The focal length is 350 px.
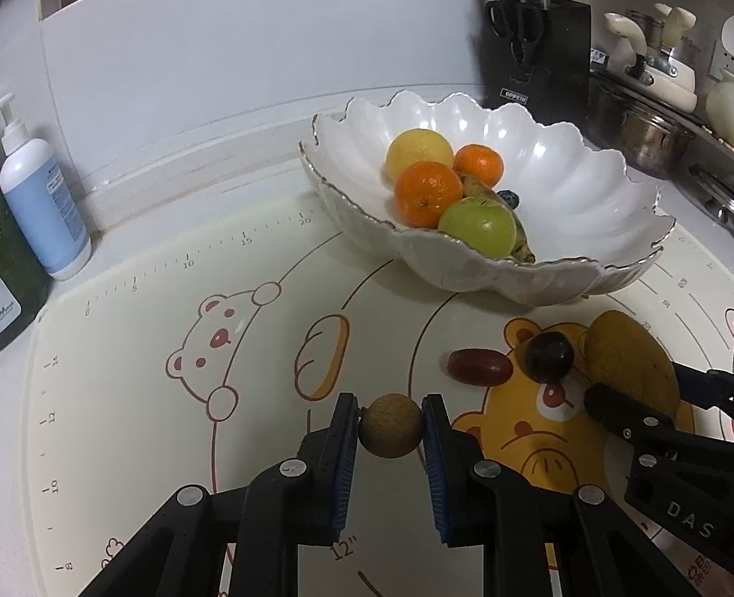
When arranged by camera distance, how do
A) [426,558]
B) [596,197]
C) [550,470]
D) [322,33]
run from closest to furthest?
[426,558]
[550,470]
[596,197]
[322,33]

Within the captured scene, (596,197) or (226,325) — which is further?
(596,197)

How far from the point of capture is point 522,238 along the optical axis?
0.216 metres

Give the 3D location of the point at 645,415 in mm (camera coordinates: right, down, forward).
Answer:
(117, 48, 104)

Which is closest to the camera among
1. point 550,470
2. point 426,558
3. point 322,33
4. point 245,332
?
point 426,558

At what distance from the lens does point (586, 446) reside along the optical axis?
140 millimetres

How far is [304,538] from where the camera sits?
0.203 ft

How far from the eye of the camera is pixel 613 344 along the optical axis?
5.38 inches

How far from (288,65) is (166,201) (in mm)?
189

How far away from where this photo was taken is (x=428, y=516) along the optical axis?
125 mm

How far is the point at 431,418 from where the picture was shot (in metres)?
0.100

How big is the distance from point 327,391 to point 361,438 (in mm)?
62

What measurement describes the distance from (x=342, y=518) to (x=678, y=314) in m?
0.300

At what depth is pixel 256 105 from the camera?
1.017 ft

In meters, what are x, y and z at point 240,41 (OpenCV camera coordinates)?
(-0.127, -0.251, 0.252)

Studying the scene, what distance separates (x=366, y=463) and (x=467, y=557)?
2.50 inches

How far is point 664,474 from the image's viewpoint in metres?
0.069

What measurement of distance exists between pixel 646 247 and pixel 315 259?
0.737 feet

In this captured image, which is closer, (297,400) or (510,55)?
(297,400)

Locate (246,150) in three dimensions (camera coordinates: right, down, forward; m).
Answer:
(-0.128, -0.156, 0.325)

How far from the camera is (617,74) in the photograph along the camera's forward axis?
1.198 ft

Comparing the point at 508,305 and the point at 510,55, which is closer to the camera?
the point at 508,305

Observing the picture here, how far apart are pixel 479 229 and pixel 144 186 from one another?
0.317 metres
